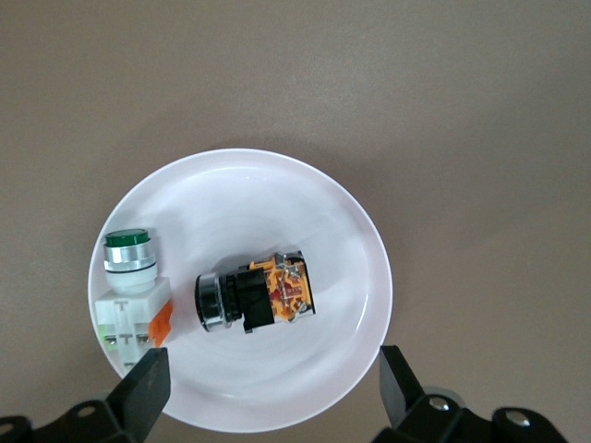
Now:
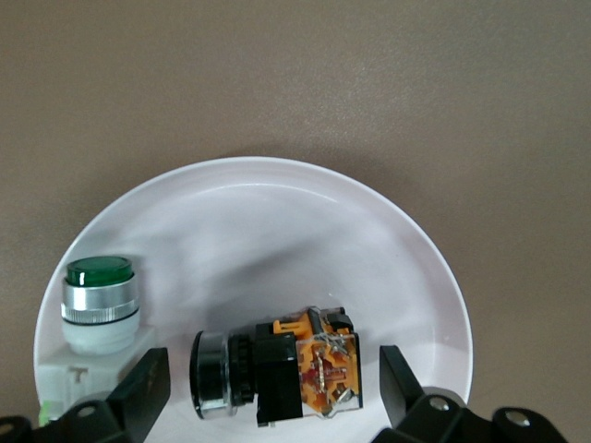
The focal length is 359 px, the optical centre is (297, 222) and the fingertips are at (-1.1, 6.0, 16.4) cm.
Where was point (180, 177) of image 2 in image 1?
[176, 168]
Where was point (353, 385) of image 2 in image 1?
[307, 298]
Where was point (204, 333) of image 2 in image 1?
[202, 276]
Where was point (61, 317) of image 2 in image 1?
[105, 270]
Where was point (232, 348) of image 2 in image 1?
[222, 283]
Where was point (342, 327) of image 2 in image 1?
[297, 260]
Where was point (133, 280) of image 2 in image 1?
[150, 242]
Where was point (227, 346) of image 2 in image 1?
[218, 282]
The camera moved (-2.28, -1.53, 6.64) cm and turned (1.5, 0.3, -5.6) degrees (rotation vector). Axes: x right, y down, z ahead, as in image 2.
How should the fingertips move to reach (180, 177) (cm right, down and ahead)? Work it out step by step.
Same point in image 1: (176, 168)
Lens distortion: small, but the point shifts too little to triangulate reliably
Depth ≈ 14.6 cm
Right of the camera = (x − centre x) × depth ÷ focal length = (180 − 297) × 14.6 ÷ 359 = -4.8 cm
Down from the camera = (y − centre y) × depth ÷ focal length = (177 − 222) × 14.6 ÷ 359 = -1.8 cm
From the fingertips = (right, down, depth) − fingertips = (-4.8, -1.8, 14.6) − (-1.1, 6.0, 16.4) = (-3.7, -7.8, -1.8) cm
Would the fingertips close on that exact spot? no
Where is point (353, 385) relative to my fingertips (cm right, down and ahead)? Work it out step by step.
Same point in image 1: (307, 298)
Lens distortion: small
Without the rotation = (307, 298) rotated by (-1.5, -0.3, 5.6) degrees = (297, 308)
Shift in y = 308 − 385 = -77 px
Pixels from centre = 308 − 222 = 86 px
Depth = (focal length × move down − pixels from centre × move ahead) ÷ shift = (359 × (-1.53) − 86 × 6.64) ÷ (-77) = (-549.27 − 571.04) ÷ (-77) = -1120.31 ÷ (-77) = 14.5 cm
Right of the camera = (x − centre x) × depth ÷ focal length = (353 − 297) × 14.5 ÷ 359 = 2.3 cm
Down from the camera = (y − centre y) × depth ÷ focal length = (385 − 222) × 14.5 ÷ 359 = 6.6 cm
From the fingertips = (right, down, depth) − fingertips = (2.3, 6.6, 14.5) − (-1.1, 6.0, 16.4) = (3.4, 0.6, -1.9) cm
Would the fingertips close on that exact spot? maybe
